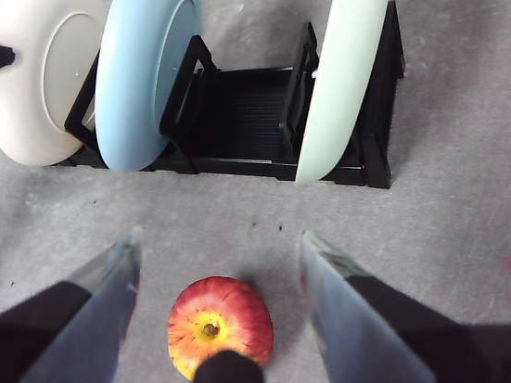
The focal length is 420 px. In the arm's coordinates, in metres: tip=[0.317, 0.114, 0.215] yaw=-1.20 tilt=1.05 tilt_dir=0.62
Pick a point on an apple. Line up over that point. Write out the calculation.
Apple: at (219, 324)
Where the gripper would land: (336, 362)
Offset right in the picture ≈ -0.062 m
Offset up in the picture ≈ 0.017 m
Picture right, in the arm's axes = (cos(yaw), sin(yaw)) = (cos(-1.20), sin(-1.20)) = (0.362, -0.932)
Picture up, in the arm's axes = (-sin(yaw), cos(yaw)) = (0.932, 0.362)
Move = offset right × picture right + offset up × picture up = -0.062 × (0.362, -0.932) + 0.017 × (0.932, 0.362) = (-0.007, 0.064) m
Goal = tip + move = (0.317, 0.114) + (-0.007, 0.064) = (0.310, 0.178) m
Distance to move = √((-0.007)² + 0.064²) = 0.064 m
Already lined up (within 0.02 m)? 0.064 ≥ 0.02, so no
